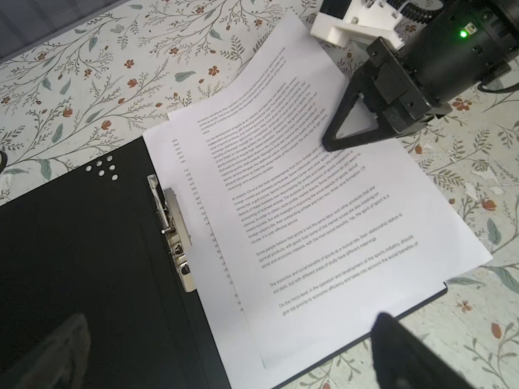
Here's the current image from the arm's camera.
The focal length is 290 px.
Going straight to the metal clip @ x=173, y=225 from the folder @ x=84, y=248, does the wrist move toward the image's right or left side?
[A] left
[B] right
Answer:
[B] right
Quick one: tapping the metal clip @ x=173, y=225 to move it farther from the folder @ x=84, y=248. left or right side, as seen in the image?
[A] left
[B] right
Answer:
[A] left
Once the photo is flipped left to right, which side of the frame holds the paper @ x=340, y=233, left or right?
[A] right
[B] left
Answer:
[B] left
